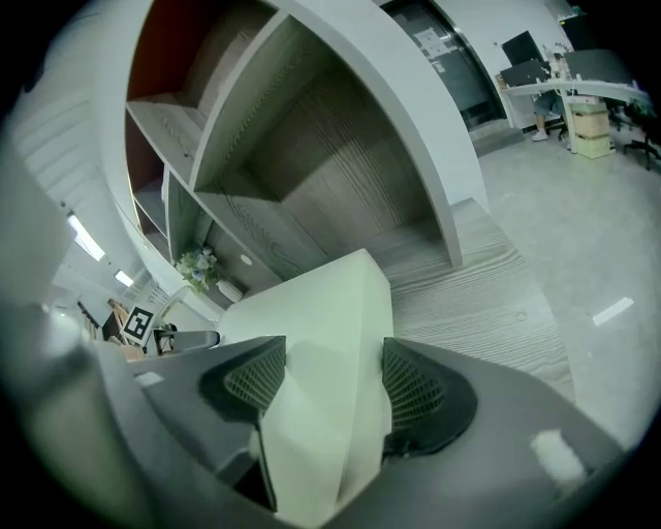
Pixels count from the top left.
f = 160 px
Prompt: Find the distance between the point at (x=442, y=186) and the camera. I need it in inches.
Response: The estimated depth of the point at (x=442, y=186) from the camera is 4.0 in.

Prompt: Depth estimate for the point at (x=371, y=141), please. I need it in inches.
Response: Along the camera's viewing axis, the point at (x=371, y=141) is 7.4 in out.

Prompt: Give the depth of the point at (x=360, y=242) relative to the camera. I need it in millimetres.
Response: The point at (x=360, y=242) appears at a camera distance of 311 mm.

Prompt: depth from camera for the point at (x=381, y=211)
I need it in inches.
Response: The point at (x=381, y=211) sits 10.3 in from the camera.

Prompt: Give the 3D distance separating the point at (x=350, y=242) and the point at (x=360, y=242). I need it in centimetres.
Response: As the crow flies, the point at (x=350, y=242) to the point at (x=360, y=242) is 2.5 cm.

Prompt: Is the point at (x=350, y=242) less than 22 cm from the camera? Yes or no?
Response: No.

